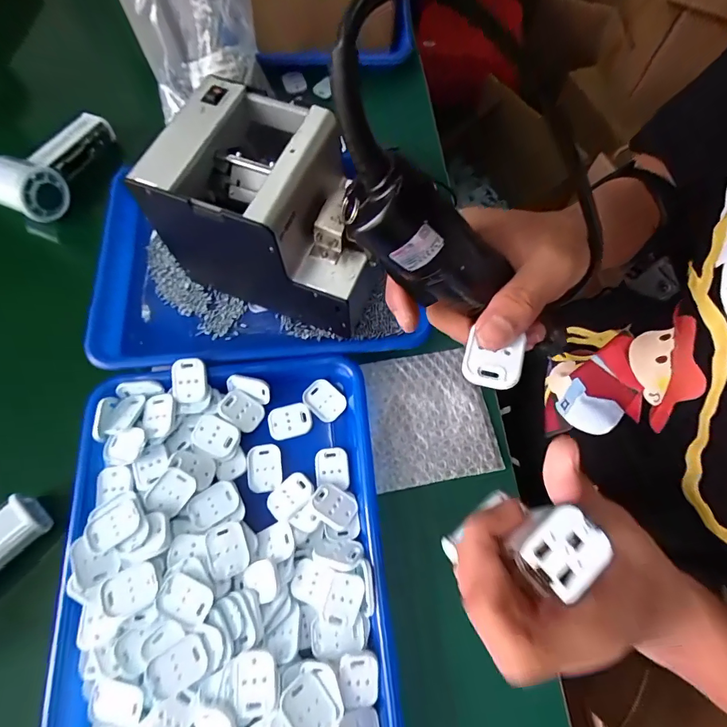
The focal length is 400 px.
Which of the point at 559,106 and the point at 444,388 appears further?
the point at 559,106

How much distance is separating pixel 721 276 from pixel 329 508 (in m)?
0.317

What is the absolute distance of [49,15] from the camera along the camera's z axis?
0.748m

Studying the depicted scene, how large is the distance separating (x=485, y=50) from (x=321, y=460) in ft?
4.701

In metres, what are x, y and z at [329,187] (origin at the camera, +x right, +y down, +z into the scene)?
(-0.031, -0.162, 0.371)

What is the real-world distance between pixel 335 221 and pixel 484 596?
28.1cm

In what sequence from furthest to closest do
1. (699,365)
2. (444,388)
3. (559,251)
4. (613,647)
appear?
(444,388) > (699,365) > (559,251) > (613,647)

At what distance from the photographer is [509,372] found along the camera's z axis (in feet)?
0.681

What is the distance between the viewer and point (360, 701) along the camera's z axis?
0.295m

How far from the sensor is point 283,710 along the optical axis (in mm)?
280

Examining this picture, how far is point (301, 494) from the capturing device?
0.348 metres

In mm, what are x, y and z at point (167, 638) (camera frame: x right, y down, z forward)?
(-145, 203, 296)

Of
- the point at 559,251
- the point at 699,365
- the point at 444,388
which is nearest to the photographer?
the point at 559,251

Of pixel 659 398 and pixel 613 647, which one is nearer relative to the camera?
pixel 613 647

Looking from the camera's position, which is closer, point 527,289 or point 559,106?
point 527,289

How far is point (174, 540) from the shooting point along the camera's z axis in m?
0.323

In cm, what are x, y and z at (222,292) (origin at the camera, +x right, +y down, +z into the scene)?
(-14.8, -7.4, 42.0)

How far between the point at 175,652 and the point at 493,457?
294mm

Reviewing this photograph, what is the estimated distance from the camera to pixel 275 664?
0.971 ft

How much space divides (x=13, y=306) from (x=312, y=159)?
0.884 meters

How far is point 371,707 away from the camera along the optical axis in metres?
0.297

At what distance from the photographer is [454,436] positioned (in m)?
0.382

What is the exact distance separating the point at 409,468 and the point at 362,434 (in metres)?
0.053
